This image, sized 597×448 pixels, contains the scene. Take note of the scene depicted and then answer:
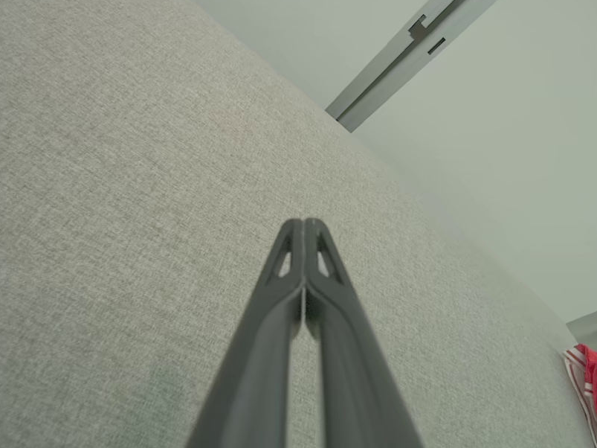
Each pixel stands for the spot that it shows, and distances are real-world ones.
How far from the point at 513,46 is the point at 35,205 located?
2.487ft

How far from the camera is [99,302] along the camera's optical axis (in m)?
0.150

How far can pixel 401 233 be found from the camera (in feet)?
1.155

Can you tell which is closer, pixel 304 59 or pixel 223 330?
pixel 223 330

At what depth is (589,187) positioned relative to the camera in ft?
2.654

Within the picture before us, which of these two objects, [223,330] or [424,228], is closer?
[223,330]

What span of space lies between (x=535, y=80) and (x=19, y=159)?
31.65 inches

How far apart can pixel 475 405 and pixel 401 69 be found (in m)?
0.590

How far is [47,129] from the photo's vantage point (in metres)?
0.172

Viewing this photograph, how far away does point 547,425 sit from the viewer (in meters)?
0.338

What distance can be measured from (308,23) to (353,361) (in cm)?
68.1

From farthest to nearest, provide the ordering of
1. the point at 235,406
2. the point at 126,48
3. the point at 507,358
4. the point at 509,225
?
the point at 509,225 > the point at 507,358 > the point at 126,48 > the point at 235,406

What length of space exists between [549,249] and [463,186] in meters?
0.338

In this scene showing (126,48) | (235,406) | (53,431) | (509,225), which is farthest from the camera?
(509,225)

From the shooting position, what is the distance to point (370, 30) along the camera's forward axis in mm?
626

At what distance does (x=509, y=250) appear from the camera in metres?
0.957

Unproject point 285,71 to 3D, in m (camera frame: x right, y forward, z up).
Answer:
(-0.021, 0.688, 0.300)

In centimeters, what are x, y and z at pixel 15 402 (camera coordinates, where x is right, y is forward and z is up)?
(-9.5, 11.9, -6.1)

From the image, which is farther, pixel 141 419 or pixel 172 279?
pixel 172 279

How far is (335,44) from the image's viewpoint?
2.122 feet

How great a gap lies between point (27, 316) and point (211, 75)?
226 millimetres

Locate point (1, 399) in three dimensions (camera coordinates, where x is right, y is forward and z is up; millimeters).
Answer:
(-99, 117, -59)

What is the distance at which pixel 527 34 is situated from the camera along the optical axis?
0.610m
